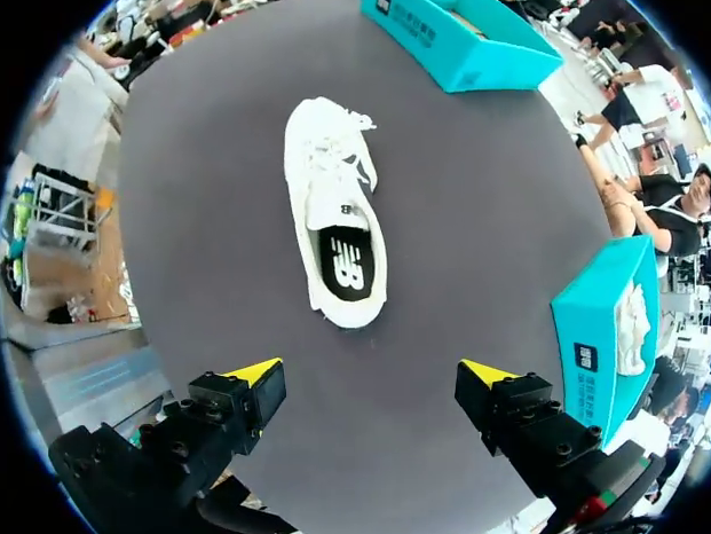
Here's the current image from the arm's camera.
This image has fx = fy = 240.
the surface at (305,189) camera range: 225 mm
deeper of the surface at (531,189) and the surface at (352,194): the surface at (531,189)
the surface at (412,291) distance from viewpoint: 304 mm
